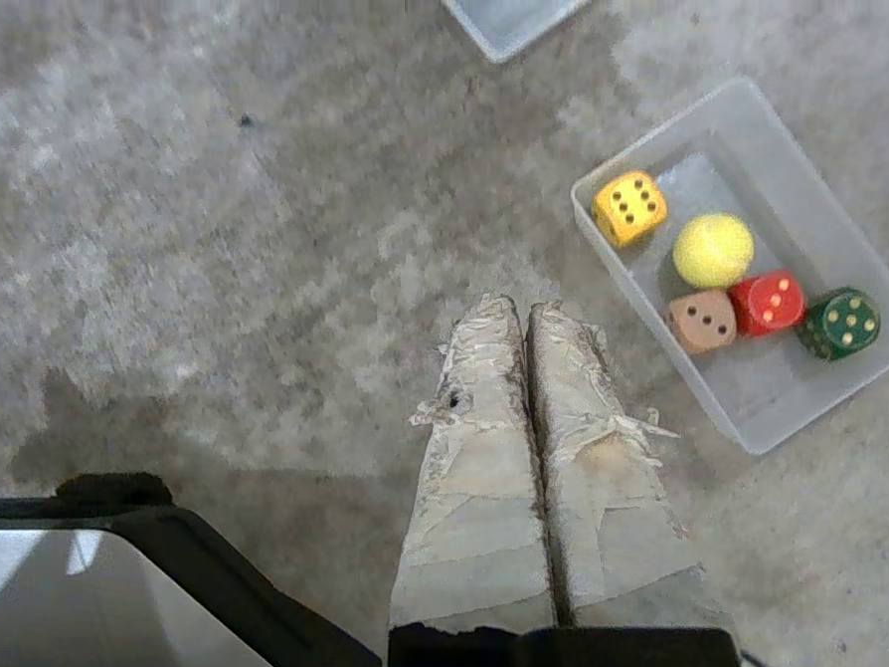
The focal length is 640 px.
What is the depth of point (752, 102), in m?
0.529
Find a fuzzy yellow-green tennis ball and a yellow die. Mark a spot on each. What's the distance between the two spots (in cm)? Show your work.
Fuzzy yellow-green tennis ball: pixel (714, 250), depth ≈ 53.4 cm
Yellow die: pixel (629, 207), depth ≈ 54.4 cm
Offset in the image plane ≈ 7.8 cm
Depth offset = 54.4 - 53.4 = 1.0 cm
Total distance = sqrt(offset in the image plane^2 + depth offset^2) = sqrt(7.8^2 + 1.0^2) = 7.9 cm
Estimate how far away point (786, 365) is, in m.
0.580
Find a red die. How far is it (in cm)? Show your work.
Location: (767, 297)
Opposite edges: (735, 313), (802, 292)
Apparent span = sqrt((802 - 735)^2 + (313 - 292)^2) = 70 px
Actual span ≈ 5.6 cm
Depth = focal length * actual span / apparent span = 640 * 5.6 / 70 = 51.2 cm
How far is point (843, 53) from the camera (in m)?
0.597
